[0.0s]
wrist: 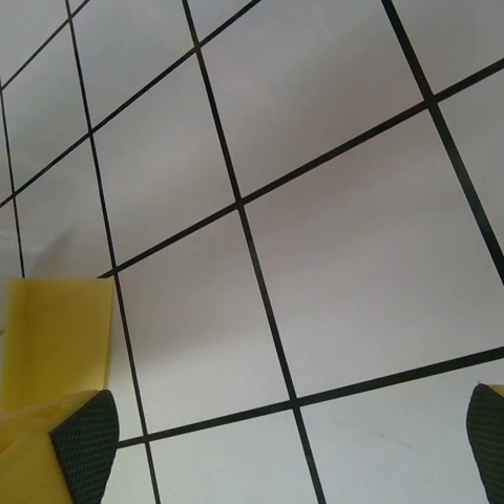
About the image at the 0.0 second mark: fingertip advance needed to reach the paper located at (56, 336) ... 15.8 cm.
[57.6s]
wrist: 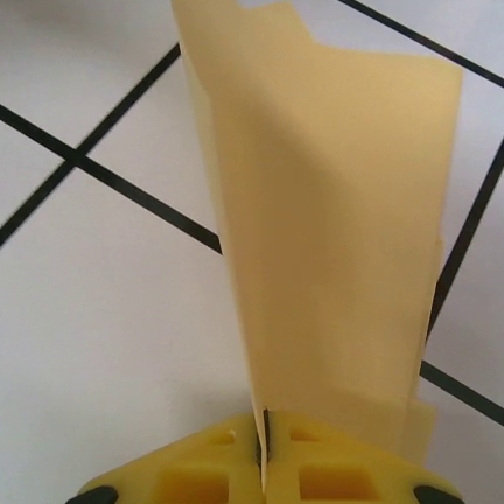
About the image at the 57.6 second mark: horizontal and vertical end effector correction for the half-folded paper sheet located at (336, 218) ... 2.0 cm to the right, 3.0 cm up.
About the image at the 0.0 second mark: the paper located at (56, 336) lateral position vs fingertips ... 15.7 cm to the left.
